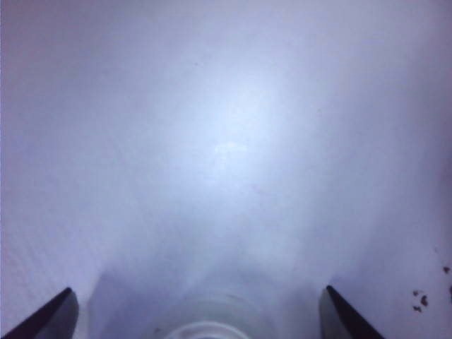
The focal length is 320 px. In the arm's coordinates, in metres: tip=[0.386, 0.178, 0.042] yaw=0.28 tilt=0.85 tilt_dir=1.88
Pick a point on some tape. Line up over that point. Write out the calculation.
Tape: pixel (205, 327)
Spot straight below the gripper: (205, 290)
Offset right in the image ~ 0.001 m
Offset up in the image ~ -0.012 m
Image right, in the arm's axes = (cos(yaw), sin(yaw)) = (cos(0.28), sin(0.28)) = (0.961, 0.276)
Image up, in the arm's axes = (-sin(yaw), cos(yaw)) = (-0.276, 0.961)
Move = offset right * image right + offset up * image up = 0.001 * (0.961, 0.276) + (-0.012) * (-0.276, 0.961) = (0.004, -0.011) m
Goal = tip + move = (0.386, 0.178) + (0.004, -0.011) = (0.390, 0.167) m
Distance to move = sqrt(0.004**2 + (-0.011)**2) = 0.012 m
Already lined up (within 0.02 m)? 0.012 < 0.02, so yes
